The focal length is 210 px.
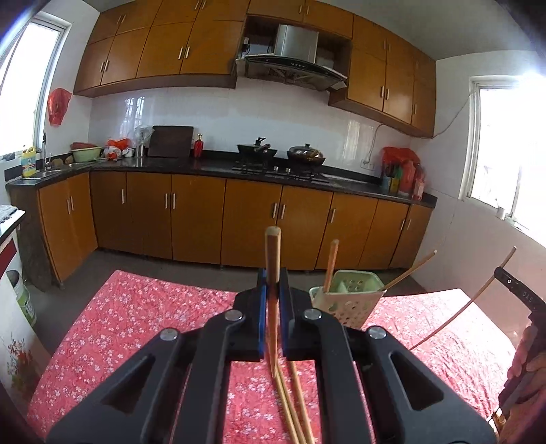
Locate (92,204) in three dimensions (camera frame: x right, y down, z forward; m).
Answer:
(-1.475, -0.150, 1.251)

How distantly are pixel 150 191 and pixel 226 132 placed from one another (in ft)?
2.874

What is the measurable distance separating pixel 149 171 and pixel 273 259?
147.8 centimetres

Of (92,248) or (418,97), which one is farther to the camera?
(418,97)

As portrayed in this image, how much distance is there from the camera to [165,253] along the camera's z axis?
1492mm

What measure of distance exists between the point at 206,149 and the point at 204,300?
164.8 centimetres

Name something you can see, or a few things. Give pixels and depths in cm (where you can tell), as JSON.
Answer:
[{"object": "brown wooden chopstick", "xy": [273, 256], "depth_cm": 10.3}, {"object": "thin bamboo stick", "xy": [411, 270]}, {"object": "pale green perforated utensil holder", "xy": [345, 301], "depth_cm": 32.4}]

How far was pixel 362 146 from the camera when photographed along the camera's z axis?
1.944m

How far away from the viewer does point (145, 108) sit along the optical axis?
154.5 cm

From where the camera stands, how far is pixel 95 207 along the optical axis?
1262 mm

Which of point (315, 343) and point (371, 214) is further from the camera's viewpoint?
point (371, 214)

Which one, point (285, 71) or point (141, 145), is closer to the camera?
point (285, 71)

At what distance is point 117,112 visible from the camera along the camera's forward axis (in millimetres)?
1496

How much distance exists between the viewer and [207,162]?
157.8 centimetres

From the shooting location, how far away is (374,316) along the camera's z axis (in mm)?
459

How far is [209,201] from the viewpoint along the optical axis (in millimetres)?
1388

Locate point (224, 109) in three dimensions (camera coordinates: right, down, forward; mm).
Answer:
(-436, -1027, 1677)

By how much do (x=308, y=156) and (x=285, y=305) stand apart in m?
1.573
